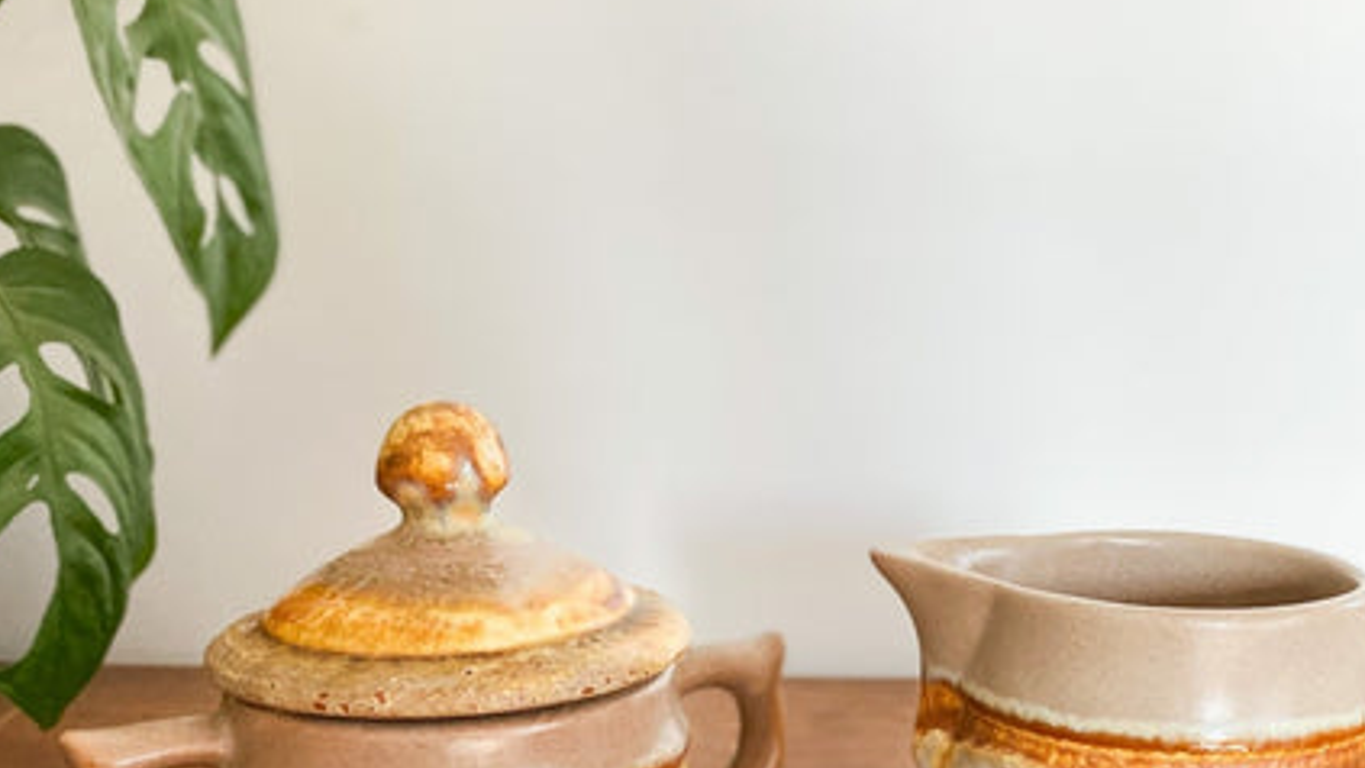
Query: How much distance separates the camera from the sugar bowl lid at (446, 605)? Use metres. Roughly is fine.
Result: The camera is separated from the sugar bowl lid at (446, 605) by 0.43 metres.
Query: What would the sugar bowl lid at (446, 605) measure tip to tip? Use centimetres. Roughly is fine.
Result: Tip to tip, the sugar bowl lid at (446, 605) measures about 9 centimetres.
